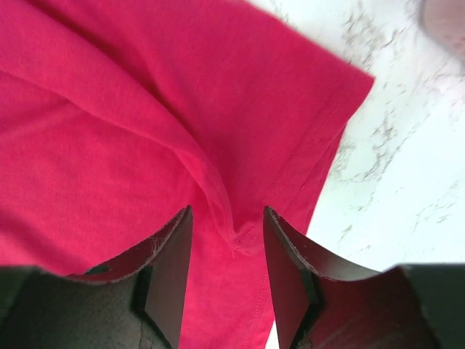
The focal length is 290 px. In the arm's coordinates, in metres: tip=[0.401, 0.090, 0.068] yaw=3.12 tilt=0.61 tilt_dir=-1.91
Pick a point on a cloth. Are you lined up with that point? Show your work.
Cloth: at (146, 108)
Going straight down, the gripper lands at: (212, 186)
Gap right in the image ≈ -0.039 m
Gap up in the image ≈ 0.052 m
Image right, in the arm's axes = (cos(yaw), sin(yaw)) = (cos(3.12), sin(3.12)) = (-1.000, 0.022)
Image up, in the arm's axes = (-sin(yaw), cos(yaw)) = (-0.022, -1.000)
Move = gap right × image right + gap up × image up = -0.039 × (-1.000, 0.022) + 0.052 × (-0.022, -1.000) = (0.038, -0.053) m
Goal = tip + move = (0.401, 0.090) + (0.038, -0.053) = (0.439, 0.037) m
Length of the move = √(0.038² + (-0.053)²) = 0.065 m
Lined up (within 0.02 m)? 0.065 ≥ 0.02, so no
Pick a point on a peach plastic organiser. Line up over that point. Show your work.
Peach plastic organiser: at (445, 14)
Going straight down, the gripper lands at: (212, 186)
Gap right in the image ≈ 0.142 m
Gap up in the image ≈ 0.107 m
Image right, in the arm's axes = (cos(yaw), sin(yaw)) = (cos(3.12), sin(3.12)) = (-1.000, 0.022)
Image up, in the arm's axes = (-sin(yaw), cos(yaw)) = (-0.022, -1.000)
Move = gap right × image right + gap up × image up = 0.142 × (-1.000, 0.022) + 0.107 × (-0.022, -1.000) = (-0.144, -0.104) m
Goal = tip + move = (0.401, 0.090) + (-0.144, -0.104) = (0.257, -0.014) m
Length of the move = √((-0.144)² + (-0.104)²) = 0.178 m
Lined up before the move (within 0.02 m)? 0.178 ≥ 0.02, so no
